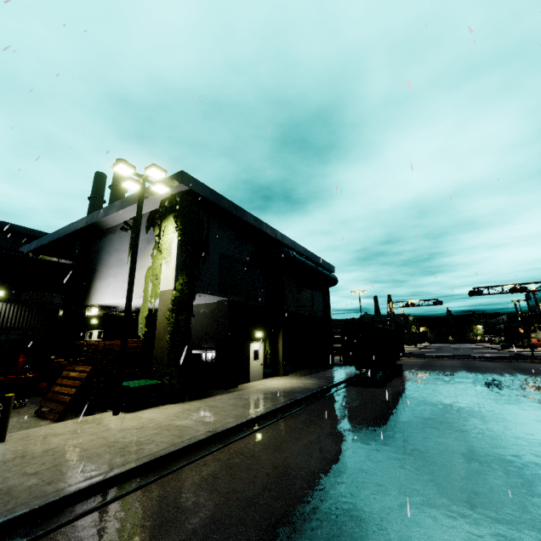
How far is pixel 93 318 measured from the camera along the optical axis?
80.7 ft

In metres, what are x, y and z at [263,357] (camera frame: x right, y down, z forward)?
(-0.51, 6.01, 18.73)

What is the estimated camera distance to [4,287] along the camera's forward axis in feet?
48.6

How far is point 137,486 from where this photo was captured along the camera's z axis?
545cm

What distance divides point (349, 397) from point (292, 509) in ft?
32.6

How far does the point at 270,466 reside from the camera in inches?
251

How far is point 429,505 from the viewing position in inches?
190

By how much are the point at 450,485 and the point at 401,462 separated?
1.18 metres

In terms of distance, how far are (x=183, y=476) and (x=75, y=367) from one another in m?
8.14

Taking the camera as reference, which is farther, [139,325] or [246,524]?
[139,325]

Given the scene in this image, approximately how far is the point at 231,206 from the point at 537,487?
1550cm

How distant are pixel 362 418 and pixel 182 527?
773 centimetres

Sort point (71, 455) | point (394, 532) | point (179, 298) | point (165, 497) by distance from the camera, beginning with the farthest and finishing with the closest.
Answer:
point (179, 298)
point (71, 455)
point (165, 497)
point (394, 532)

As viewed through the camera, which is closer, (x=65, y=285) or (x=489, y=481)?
(x=489, y=481)

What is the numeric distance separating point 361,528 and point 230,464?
3.37m

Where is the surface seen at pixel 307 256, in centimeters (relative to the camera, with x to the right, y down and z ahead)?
(337, -128, 2487)

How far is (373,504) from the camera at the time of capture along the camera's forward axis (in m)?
4.87

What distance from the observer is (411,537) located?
13.3ft

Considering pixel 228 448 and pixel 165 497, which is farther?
pixel 228 448

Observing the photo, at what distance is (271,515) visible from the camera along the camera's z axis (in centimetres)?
460

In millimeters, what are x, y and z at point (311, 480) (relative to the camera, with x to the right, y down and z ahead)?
(867, 4428, 5743)

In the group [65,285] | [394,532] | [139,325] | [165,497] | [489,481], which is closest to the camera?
[394,532]

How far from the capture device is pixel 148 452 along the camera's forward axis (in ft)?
21.8
